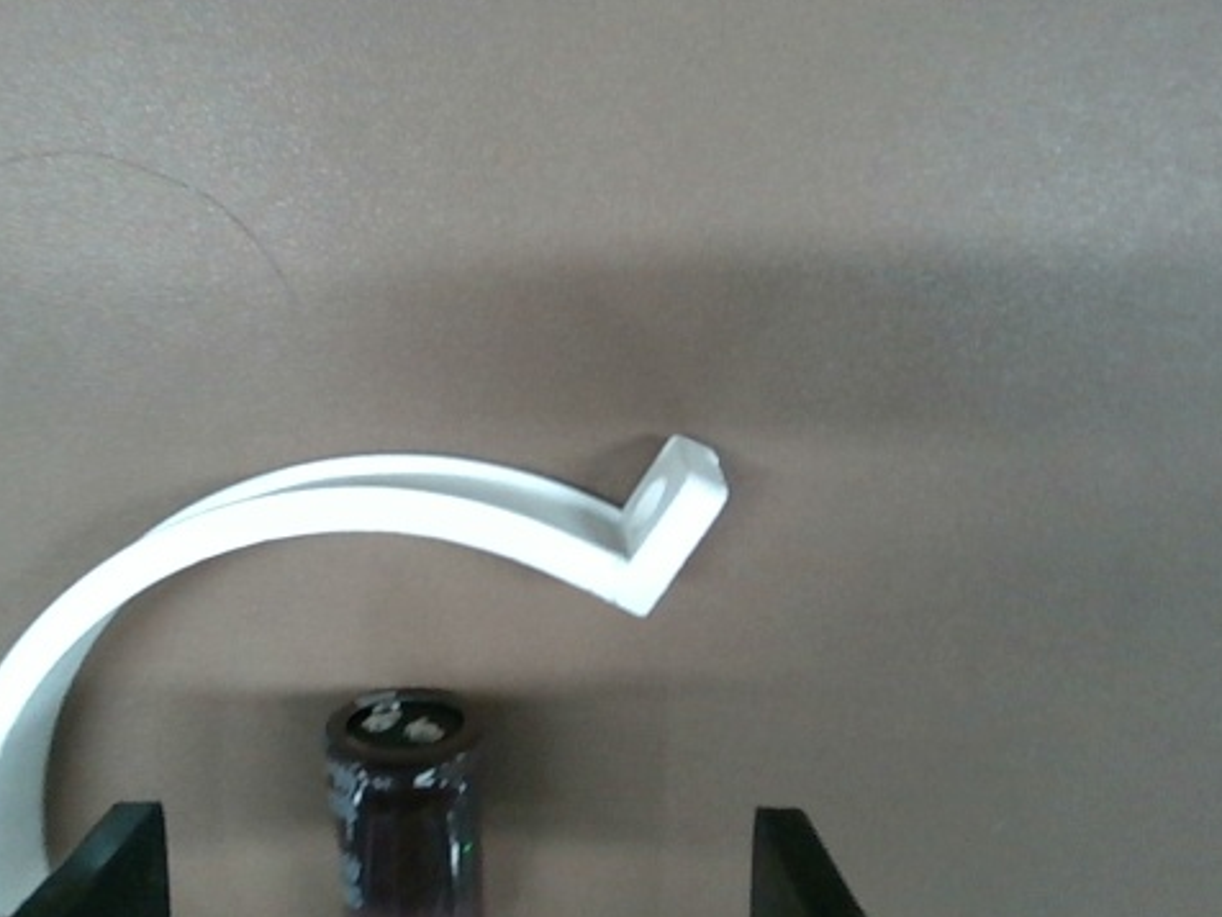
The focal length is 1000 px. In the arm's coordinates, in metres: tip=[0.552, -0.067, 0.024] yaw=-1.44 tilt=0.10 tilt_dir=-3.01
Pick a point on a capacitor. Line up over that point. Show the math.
Capacitor: at (406, 874)
Going straight down, the gripper lands at: (461, 837)
Gap right in the image ≈ -0.010 m
Gap up in the image ≈ -0.006 m
Image right, in the arm's axes = (cos(yaw), sin(yaw)) = (cos(-1.44), sin(-1.44)) = (0.130, -0.991)
Image up, in the arm's axes = (-sin(yaw), cos(yaw)) = (0.991, 0.130)
Move = gap right × image right + gap up × image up = -0.010 × (0.130, -0.991) + (-0.006) × (0.991, 0.130) = (-0.007, 0.009) m
Goal = tip + move = (0.552, -0.067) + (-0.007, 0.009) = (0.545, -0.058) m
Distance to move = √((-0.007)² + 0.009²) = 0.011 m
Lined up before moving (within 0.02 m)? 0.011 < 0.02, so yes
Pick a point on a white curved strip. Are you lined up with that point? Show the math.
White curved strip: at (309, 530)
Going straight down, the gripper lands at: (461, 837)
Gap right in the image ≈ -0.023 m
Gap up in the image ≈ 0.055 m
Image right, in the arm's axes = (cos(yaw), sin(yaw)) = (cos(-1.44), sin(-1.44)) = (0.130, -0.991)
Image up, in the arm's axes = (-sin(yaw), cos(yaw)) = (0.991, 0.130)
Move = gap right × image right + gap up × image up = -0.023 × (0.130, -0.991) + 0.055 × (0.991, 0.130) = (0.052, 0.030) m
Goal = tip + move = (0.552, -0.067) + (0.052, 0.030) = (0.604, -0.037) m
Distance to move = √(0.052² + 0.030²) = 0.060 m
Lined up (within 0.02 m)? 0.060 ≥ 0.02, so no
